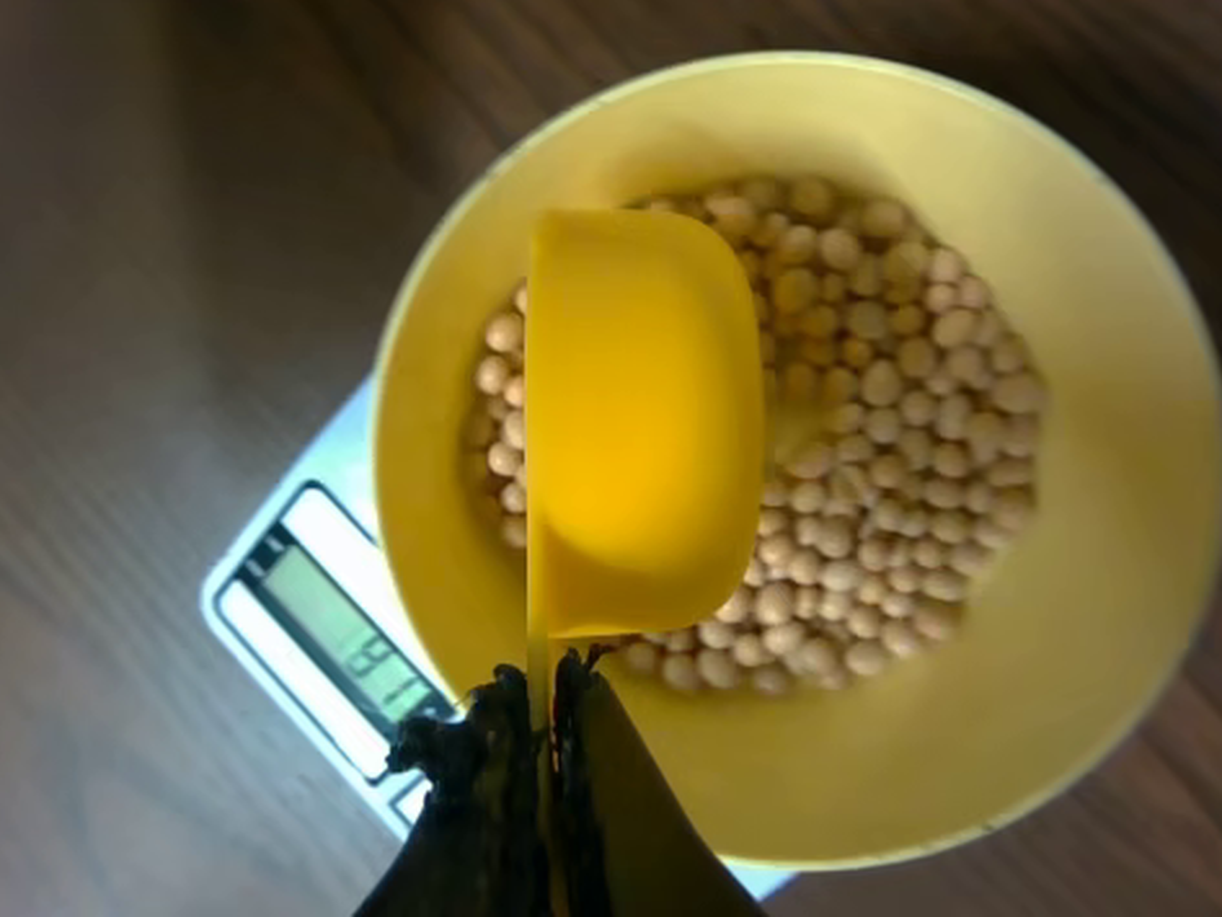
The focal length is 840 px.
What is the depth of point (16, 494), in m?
0.264
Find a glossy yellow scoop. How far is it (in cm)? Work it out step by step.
Position in the image: (644, 373)
Opposite edges: (641, 212), (647, 628)
Size in the image = sqrt((647 - 641)^2 + (628 - 212)^2) = 416 px
Physical size ≈ 5.3 cm
Depth = focal length * physical size / size in the image = 840 * 5.3 / 416 = 10.7 cm
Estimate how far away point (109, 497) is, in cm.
25.4
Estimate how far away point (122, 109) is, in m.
0.236
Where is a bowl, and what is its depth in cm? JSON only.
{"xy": [856, 776], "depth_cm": 13.6}
